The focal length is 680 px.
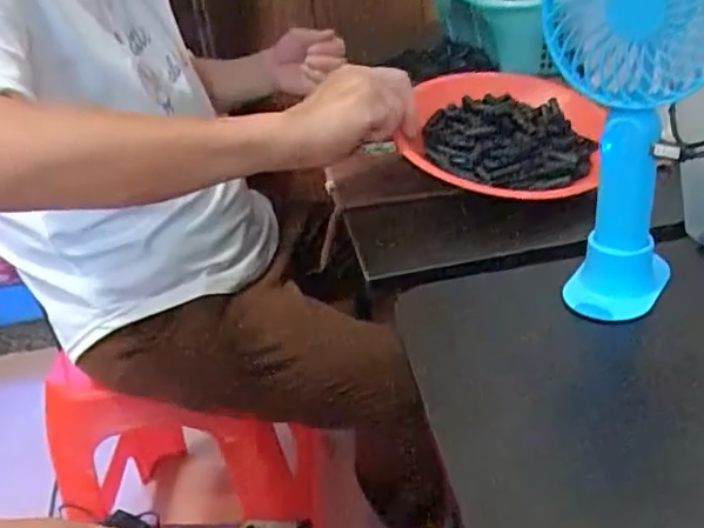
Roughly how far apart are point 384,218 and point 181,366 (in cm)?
36.7

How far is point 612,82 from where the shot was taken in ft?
1.275

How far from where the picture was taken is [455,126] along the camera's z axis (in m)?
0.597

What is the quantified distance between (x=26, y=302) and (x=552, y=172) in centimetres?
171.4

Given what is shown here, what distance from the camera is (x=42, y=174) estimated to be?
0.494m

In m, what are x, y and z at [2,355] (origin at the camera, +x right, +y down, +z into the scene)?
(-0.842, 0.222, 1.706)

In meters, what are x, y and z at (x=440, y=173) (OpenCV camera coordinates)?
(0.070, -0.071, 0.534)

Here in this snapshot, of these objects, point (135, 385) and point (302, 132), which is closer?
point (302, 132)

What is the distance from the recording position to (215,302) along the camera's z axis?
78.7cm

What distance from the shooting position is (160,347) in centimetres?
80.4

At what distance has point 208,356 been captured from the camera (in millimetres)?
806

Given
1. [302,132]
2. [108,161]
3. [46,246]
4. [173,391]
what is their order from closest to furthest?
[108,161] → [302,132] → [46,246] → [173,391]

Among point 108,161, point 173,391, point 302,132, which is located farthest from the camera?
point 173,391

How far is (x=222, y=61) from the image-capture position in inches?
39.72

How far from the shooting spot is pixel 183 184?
1.677 feet

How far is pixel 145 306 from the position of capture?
0.781m

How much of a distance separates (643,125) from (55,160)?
15.17 inches

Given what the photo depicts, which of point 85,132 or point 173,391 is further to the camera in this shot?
point 173,391

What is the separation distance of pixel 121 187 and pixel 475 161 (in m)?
0.284

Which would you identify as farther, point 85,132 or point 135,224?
point 135,224

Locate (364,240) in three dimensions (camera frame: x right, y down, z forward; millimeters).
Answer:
(12, -20, 590)

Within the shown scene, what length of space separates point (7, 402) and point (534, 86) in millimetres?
1433

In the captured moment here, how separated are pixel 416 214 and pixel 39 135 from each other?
0.283 meters
